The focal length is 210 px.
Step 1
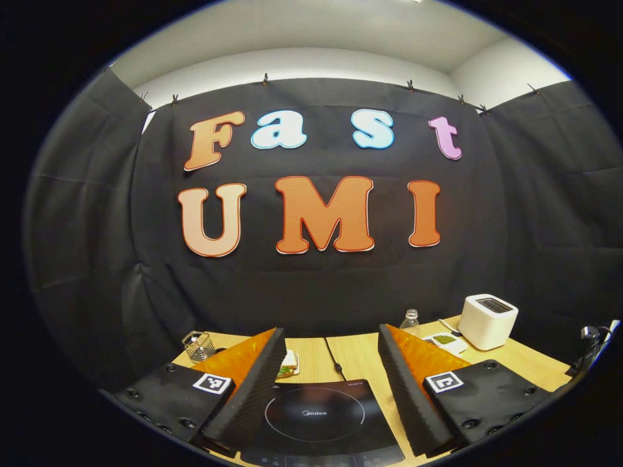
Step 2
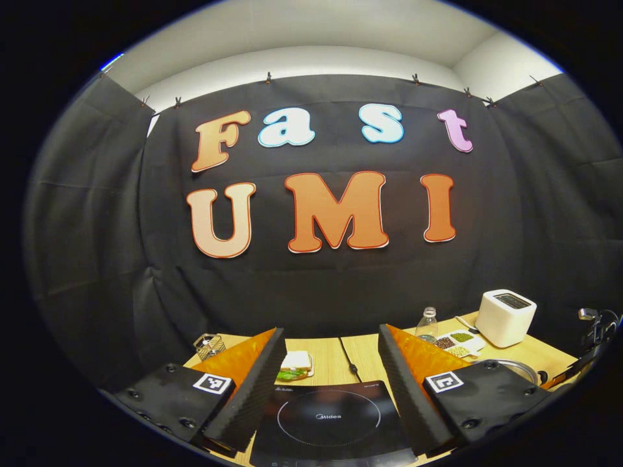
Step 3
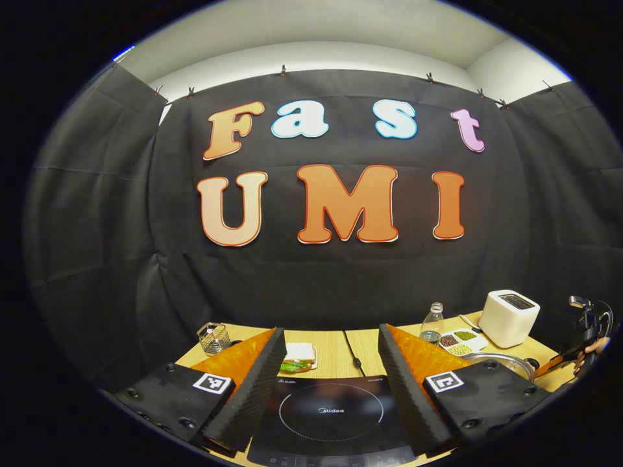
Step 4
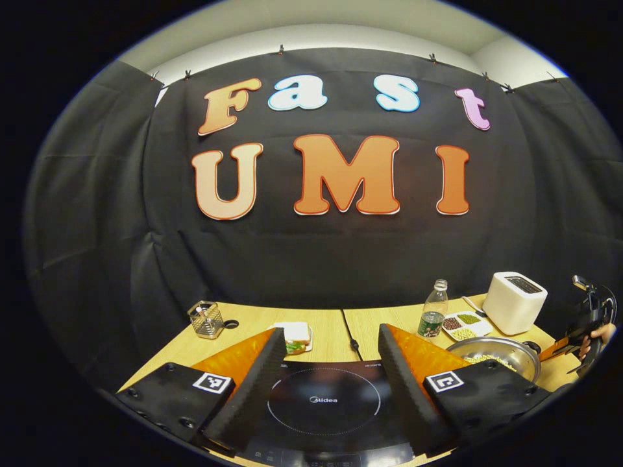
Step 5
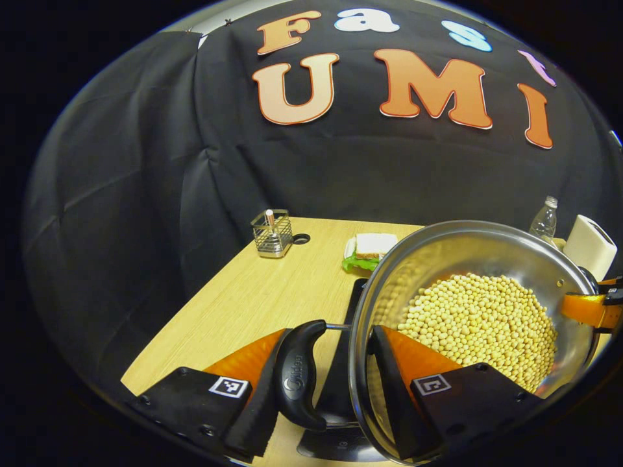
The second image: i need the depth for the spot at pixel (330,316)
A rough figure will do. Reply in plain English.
I'd estimate 73 centimetres.
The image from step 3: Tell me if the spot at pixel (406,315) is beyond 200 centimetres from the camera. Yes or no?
No
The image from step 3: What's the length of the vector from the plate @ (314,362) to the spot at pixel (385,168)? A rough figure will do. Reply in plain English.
76 centimetres or so.
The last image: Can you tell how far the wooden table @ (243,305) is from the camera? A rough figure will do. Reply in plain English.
Estimated at 36 centimetres.
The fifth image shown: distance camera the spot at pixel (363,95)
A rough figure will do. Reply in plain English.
The depth is 47 centimetres.
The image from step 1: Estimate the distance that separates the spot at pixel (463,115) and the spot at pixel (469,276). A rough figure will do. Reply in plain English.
roughly 98 centimetres
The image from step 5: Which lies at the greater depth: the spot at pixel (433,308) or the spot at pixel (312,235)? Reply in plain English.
The spot at pixel (312,235) sits farther back.
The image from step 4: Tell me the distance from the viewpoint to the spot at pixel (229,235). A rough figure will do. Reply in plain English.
The camera is 73 centimetres from the spot at pixel (229,235).
